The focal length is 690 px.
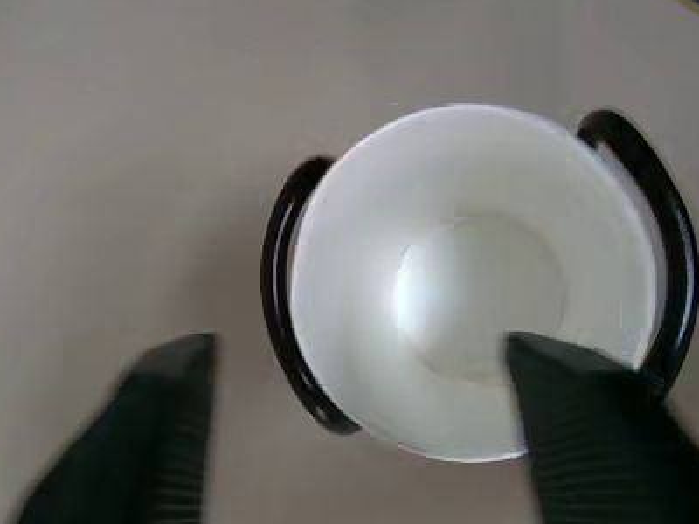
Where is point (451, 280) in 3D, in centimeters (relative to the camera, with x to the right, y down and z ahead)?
(3.0, 0.6, 20.7)

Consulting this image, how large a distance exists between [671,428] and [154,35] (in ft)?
0.936

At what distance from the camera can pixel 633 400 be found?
0.260ft

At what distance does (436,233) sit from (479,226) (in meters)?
0.012

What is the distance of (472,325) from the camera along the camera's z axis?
205 mm

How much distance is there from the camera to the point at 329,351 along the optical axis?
182mm

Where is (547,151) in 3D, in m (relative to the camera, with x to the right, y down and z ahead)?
(0.045, -0.025, 0.163)

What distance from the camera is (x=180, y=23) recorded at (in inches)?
11.94

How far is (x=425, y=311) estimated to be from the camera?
20.8 cm

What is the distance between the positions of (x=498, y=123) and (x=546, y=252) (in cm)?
4.0

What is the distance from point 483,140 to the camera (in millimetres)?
173

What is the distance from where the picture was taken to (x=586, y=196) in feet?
0.525

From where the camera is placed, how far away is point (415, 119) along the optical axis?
0.166m

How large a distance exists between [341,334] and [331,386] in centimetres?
1.6

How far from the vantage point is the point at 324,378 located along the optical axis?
17.7 cm

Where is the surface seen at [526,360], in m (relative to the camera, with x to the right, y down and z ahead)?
(0.025, 0.014, 0.100)

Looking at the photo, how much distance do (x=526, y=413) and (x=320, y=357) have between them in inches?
3.26
